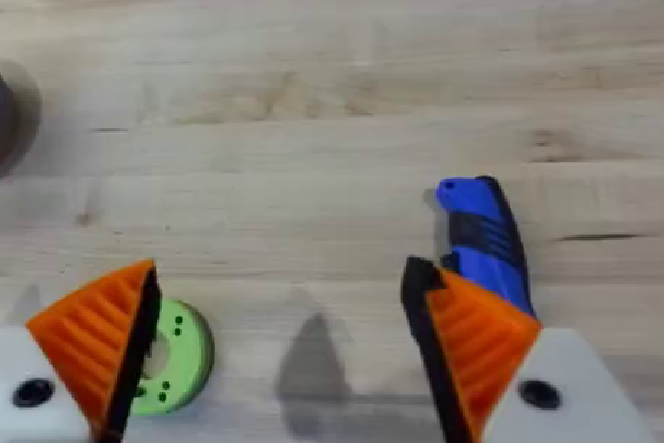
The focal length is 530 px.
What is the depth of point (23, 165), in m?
0.48
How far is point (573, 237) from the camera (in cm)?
37.7
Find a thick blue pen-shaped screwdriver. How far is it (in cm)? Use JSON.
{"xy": [484, 237], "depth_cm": 35.3}
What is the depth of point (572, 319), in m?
0.36
